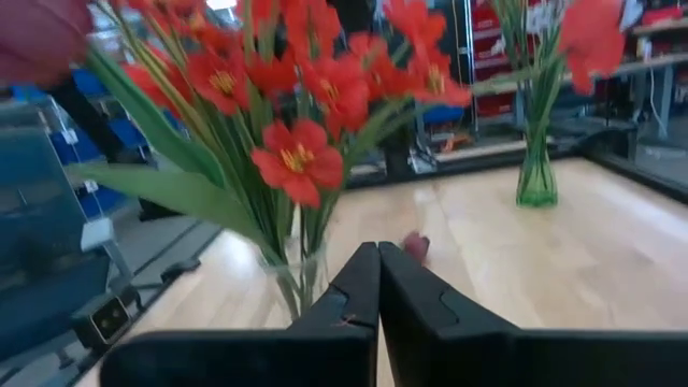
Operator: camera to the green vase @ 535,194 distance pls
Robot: 0.53 m
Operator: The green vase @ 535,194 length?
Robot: 0.11 m
